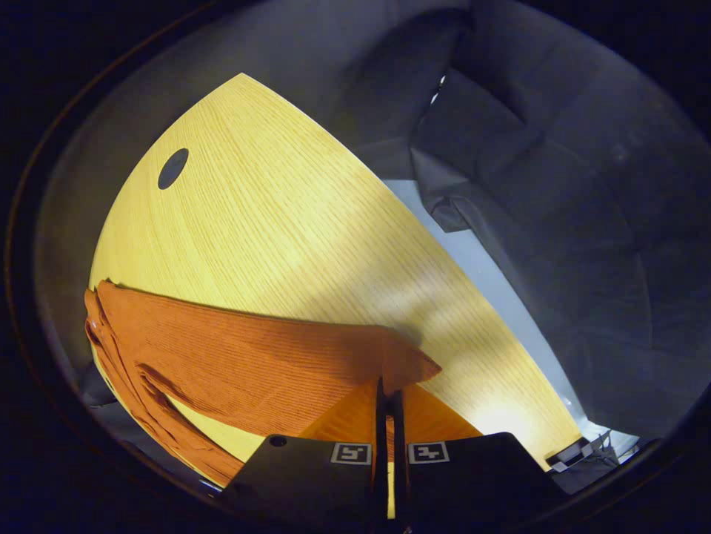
1. At what distance from the camera does point column 243, row 270 appear (cm)?
16.4 centimetres
2. Which one's nearer, point column 412, row 227 or point column 218, row 213?
point column 412, row 227
3. Nearer to camera: point column 376, row 344, or point column 258, row 127?
point column 376, row 344
4. What's the depth to point column 281, row 414 (cm)?
15.0 centimetres
5. How far does the camera sit from point column 243, row 235 (cm)?
16.5 centimetres
6. how far is it point column 412, row 227 to point column 218, row 213
Report lengths in cm.
15.7 centimetres
